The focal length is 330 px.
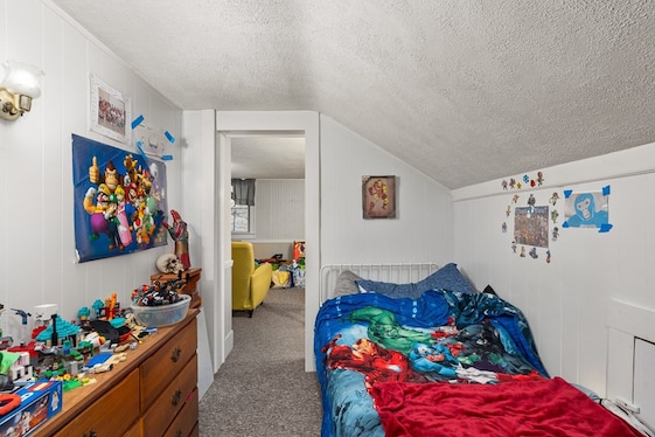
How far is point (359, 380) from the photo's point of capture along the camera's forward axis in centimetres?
163

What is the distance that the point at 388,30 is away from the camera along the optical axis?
1383mm

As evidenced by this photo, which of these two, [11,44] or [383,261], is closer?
[11,44]

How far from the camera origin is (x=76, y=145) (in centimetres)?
153

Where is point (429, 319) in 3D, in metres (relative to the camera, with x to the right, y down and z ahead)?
(0.74, 0.74, 2.47)

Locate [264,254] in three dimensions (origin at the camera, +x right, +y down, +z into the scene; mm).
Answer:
(-1361, 764, 7128)

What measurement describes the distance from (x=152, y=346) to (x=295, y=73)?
5.77 feet

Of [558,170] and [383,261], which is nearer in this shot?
[558,170]

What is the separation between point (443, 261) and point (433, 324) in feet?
2.85

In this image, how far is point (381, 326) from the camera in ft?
7.73

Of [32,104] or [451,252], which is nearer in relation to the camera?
[32,104]

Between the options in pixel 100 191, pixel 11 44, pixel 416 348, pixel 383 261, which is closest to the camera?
pixel 11 44

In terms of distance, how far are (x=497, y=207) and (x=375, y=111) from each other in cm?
113

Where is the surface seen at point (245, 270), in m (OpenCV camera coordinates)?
(-1.08, 0.68, 4.34)

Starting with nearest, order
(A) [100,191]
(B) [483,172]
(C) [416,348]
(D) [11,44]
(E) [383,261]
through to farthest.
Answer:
(D) [11,44] < (A) [100,191] < (C) [416,348] < (B) [483,172] < (E) [383,261]

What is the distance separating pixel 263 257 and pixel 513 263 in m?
5.51

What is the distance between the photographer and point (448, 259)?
3163 millimetres

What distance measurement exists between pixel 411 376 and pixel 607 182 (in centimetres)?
126

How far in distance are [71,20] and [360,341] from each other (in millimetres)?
2262

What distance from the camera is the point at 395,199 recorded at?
10.2 feet

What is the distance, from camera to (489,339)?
2.06 m

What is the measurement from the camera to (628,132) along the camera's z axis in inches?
51.4

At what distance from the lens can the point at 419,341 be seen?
2135 millimetres
